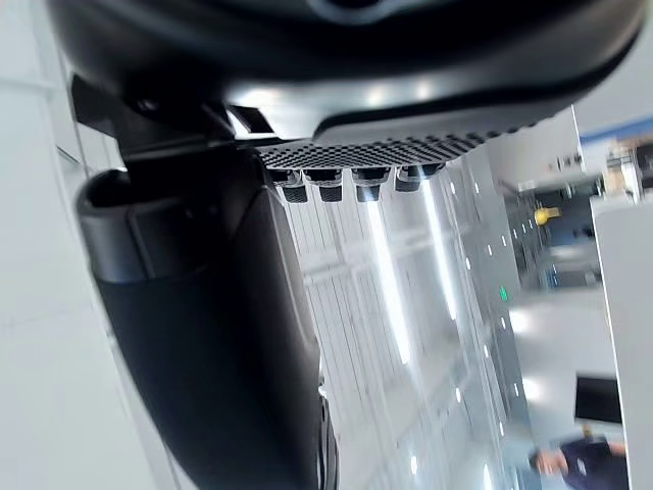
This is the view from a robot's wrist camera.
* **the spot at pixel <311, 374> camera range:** 0.077m
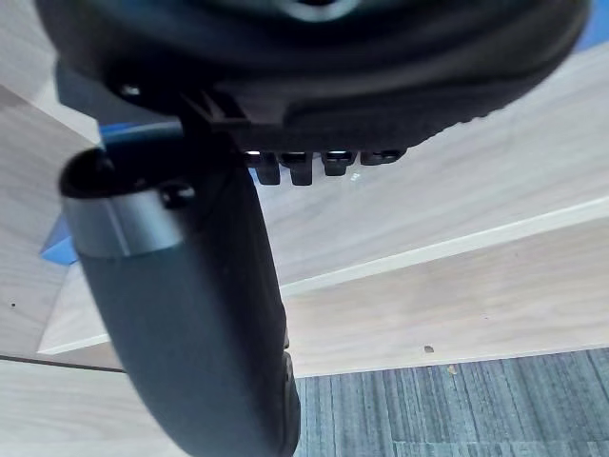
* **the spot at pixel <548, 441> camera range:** 0.399m
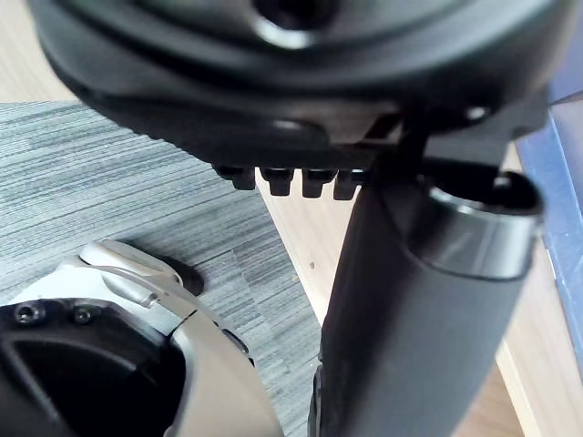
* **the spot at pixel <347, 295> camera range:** 0.059m
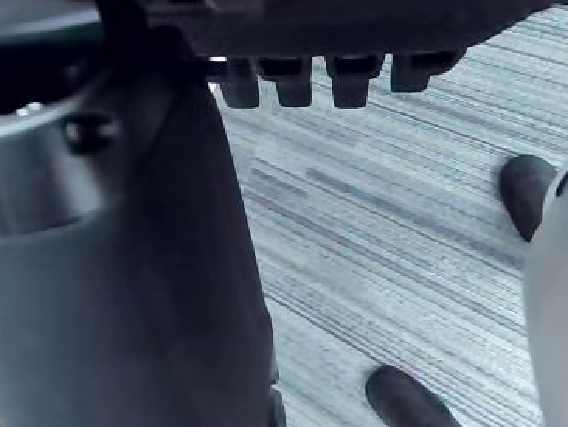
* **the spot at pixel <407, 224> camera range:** 0.621m
